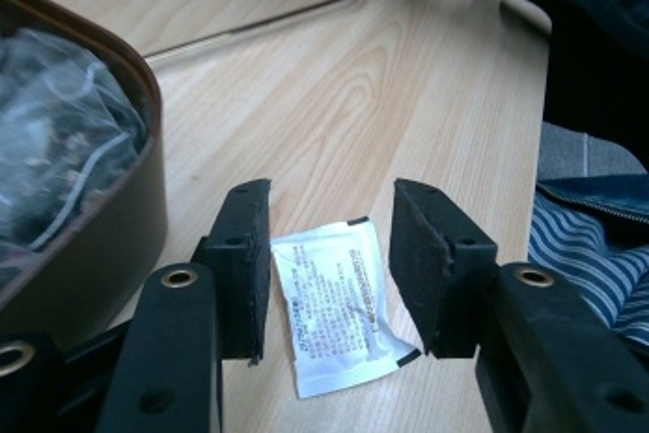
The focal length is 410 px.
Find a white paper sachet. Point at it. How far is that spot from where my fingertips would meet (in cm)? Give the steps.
Where the fingertips would meet: at (322, 206), depth ≈ 10.8 cm
White paper sachet: at (349, 349), depth ≈ 15.6 cm
Forward = object depth - fingertip depth = 15.6 - 10.8 = 4.8 cm
Right of the fingertips ≈ 1.3 cm
Down from the fingertips ≈ 5.3 cm
Distance = sqrt(forward^2 + right^2 + down^2) = sqrt(4.8^2 + 1.3^2 + 5.3^2) = 7.3 cm
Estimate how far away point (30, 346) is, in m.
0.06
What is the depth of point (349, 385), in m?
0.15
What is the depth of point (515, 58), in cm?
31.3
